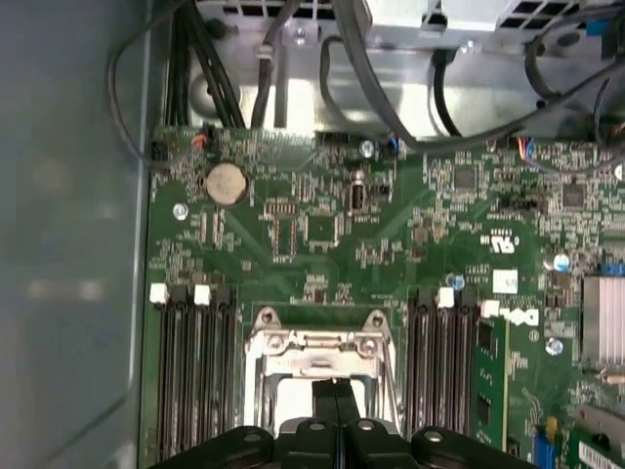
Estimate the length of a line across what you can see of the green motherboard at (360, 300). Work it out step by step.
Real span ≈ 22.0 cm
Edge pixels: (146, 296), (583, 306)
Span in the image = √((583 − 146)² + (306 − 296)²) = 437 px
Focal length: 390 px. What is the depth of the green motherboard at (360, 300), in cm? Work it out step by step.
Depth = focal length × real span / span in the image = 390 × 22.0 / 437 = 19.6 cm
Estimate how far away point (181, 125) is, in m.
0.210
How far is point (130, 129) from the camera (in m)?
0.180
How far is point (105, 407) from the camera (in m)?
0.166
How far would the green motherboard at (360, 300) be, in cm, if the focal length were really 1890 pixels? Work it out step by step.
Depth = focal length × real span / span in the image = 1890 × 22.0 / 437 = 95.1 cm
